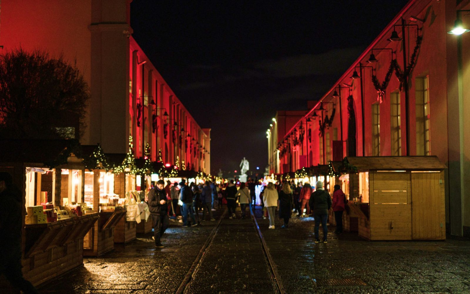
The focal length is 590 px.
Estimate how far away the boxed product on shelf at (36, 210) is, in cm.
986.7
